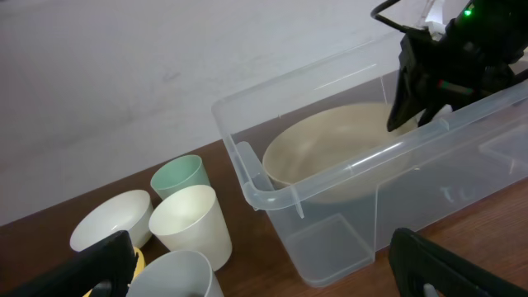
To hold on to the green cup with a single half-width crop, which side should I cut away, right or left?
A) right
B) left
A)
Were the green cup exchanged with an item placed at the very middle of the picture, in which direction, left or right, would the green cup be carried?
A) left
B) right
B)
